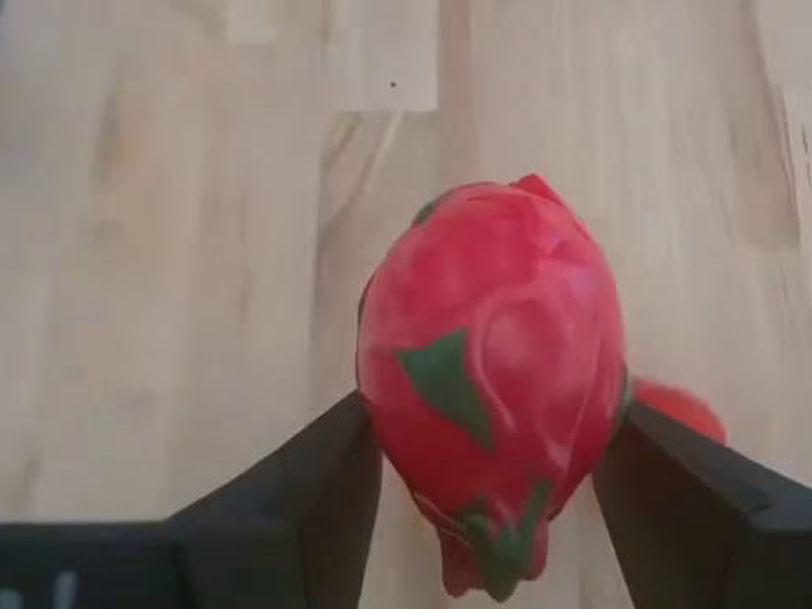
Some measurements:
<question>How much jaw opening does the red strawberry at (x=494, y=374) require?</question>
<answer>43 mm</answer>
